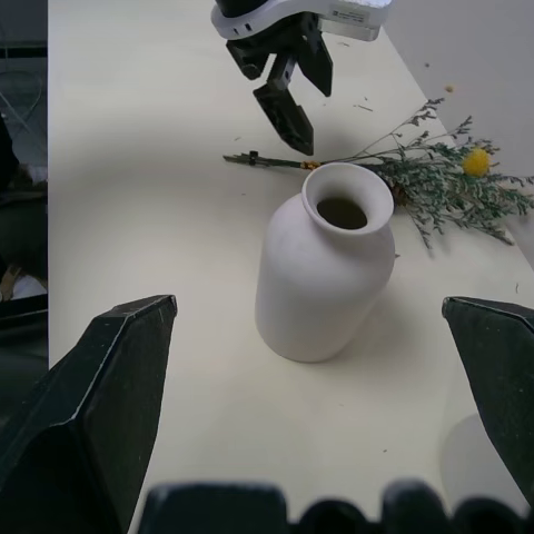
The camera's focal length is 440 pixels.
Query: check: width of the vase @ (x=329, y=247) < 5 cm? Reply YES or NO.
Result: NO
